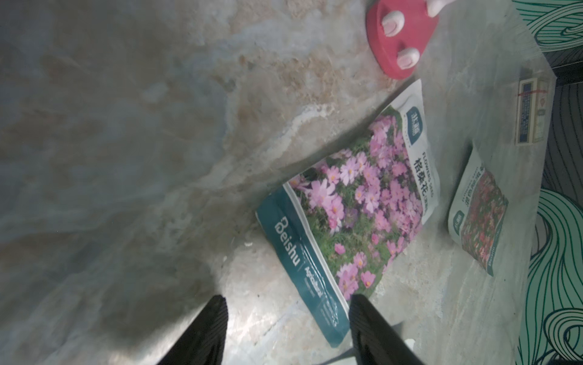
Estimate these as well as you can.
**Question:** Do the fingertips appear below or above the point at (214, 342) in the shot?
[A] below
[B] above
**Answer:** [B] above

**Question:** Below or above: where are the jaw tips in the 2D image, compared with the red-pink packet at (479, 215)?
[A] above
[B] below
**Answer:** [B] below

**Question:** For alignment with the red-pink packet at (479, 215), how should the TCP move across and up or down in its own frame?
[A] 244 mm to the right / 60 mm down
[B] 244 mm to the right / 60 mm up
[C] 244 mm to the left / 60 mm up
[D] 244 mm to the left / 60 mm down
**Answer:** [A] 244 mm to the right / 60 mm down

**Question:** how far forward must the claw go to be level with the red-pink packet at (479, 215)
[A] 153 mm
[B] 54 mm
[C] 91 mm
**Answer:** [A] 153 mm

